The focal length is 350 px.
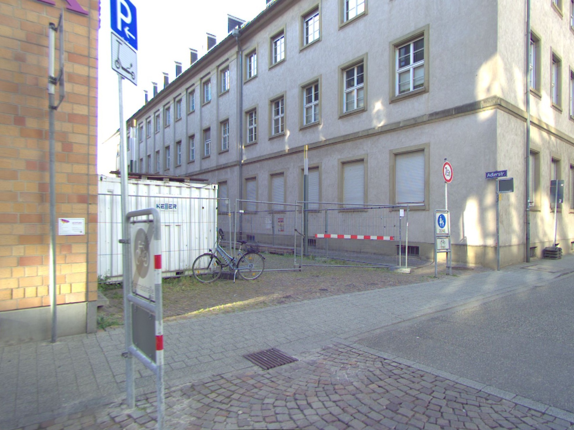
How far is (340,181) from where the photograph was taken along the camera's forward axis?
16617 mm

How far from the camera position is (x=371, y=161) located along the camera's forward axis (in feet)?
49.8

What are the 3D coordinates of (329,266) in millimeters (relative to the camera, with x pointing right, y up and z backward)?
(1318, -1531, -11058)

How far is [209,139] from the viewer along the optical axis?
26.0 metres

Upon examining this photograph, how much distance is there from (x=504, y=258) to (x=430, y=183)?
3376 mm

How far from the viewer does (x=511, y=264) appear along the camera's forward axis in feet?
37.8

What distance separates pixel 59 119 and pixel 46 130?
0.85ft

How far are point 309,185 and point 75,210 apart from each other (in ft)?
47.7

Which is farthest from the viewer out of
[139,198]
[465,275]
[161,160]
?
[161,160]

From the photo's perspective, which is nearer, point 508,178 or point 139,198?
point 139,198

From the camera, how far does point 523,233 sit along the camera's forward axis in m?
13.1

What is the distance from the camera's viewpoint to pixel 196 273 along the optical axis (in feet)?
30.1

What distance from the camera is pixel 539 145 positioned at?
576 inches

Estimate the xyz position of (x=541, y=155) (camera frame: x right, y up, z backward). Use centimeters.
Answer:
(1030, 233, -1487)

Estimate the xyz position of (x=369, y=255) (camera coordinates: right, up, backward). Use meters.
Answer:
(3.36, -1.61, -14.67)

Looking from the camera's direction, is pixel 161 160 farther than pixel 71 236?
Yes

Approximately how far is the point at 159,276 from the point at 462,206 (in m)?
9.98

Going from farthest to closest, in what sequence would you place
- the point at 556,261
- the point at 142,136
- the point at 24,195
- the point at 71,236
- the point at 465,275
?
1. the point at 142,136
2. the point at 556,261
3. the point at 465,275
4. the point at 71,236
5. the point at 24,195

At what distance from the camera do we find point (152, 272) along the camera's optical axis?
8.28 metres

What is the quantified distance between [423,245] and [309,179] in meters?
7.05

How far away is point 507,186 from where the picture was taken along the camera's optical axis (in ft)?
36.5

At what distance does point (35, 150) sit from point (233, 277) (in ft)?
17.8

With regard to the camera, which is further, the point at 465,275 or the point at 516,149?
the point at 516,149
